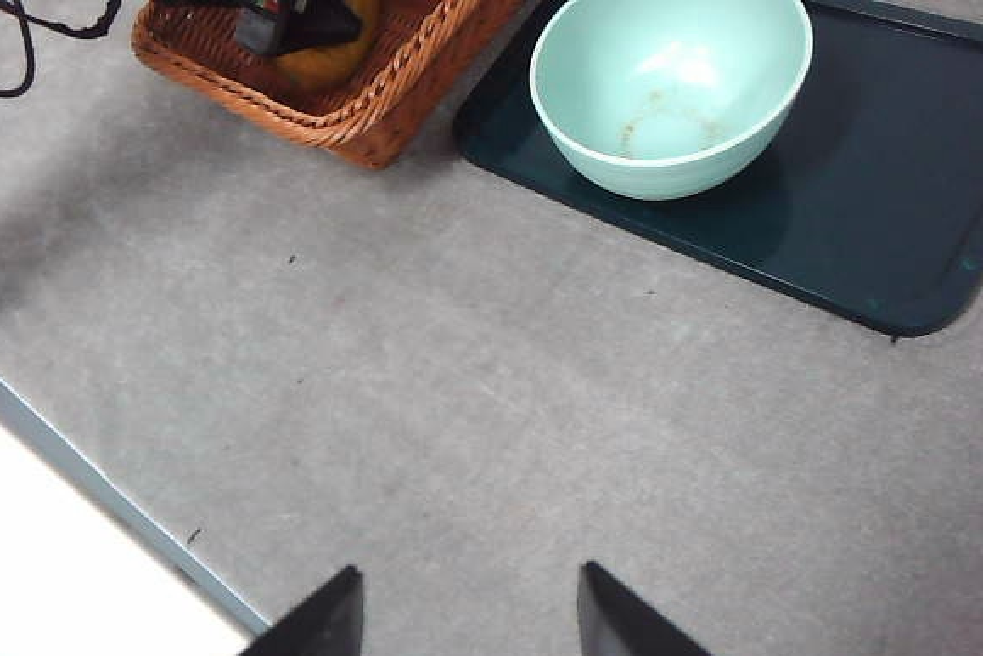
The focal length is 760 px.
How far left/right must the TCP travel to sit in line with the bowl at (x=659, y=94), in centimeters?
right 9.8 cm
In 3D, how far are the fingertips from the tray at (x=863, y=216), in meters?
0.304 m
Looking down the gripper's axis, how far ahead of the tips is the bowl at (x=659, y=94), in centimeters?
31.9 cm
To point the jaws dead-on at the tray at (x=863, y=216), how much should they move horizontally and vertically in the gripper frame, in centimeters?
right 17.7 cm and up 2.6 cm
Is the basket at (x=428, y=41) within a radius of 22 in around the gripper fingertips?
yes
